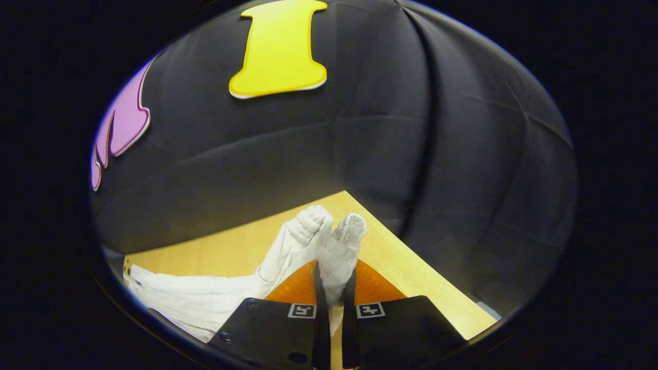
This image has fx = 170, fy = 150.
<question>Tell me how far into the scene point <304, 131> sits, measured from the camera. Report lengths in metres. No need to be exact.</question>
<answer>0.31</answer>
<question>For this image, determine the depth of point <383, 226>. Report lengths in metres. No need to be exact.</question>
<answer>0.34</answer>
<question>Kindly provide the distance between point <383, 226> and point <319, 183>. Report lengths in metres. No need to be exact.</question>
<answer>0.20</answer>
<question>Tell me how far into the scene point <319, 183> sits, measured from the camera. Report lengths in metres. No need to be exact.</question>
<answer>0.43</answer>
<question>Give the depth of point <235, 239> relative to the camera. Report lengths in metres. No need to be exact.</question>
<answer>0.36</answer>
